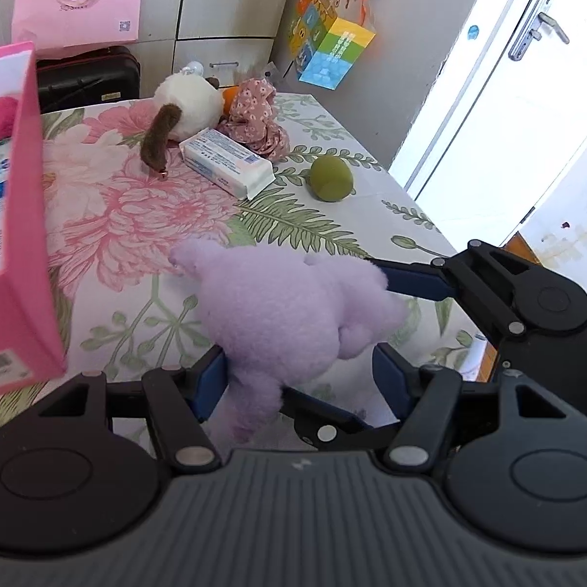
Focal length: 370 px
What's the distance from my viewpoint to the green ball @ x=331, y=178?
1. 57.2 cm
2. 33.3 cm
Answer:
2. 33.3 cm
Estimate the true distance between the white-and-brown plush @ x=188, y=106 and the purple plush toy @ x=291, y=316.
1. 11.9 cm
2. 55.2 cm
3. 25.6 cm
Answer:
3. 25.6 cm
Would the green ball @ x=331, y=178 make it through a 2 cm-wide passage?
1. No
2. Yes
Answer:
1. No
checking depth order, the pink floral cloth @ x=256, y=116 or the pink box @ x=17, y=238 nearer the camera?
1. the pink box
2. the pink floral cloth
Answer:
1. the pink box
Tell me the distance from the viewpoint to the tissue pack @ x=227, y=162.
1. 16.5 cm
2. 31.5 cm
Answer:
2. 31.5 cm
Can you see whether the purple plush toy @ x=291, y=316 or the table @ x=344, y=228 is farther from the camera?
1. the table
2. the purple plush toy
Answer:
1. the table
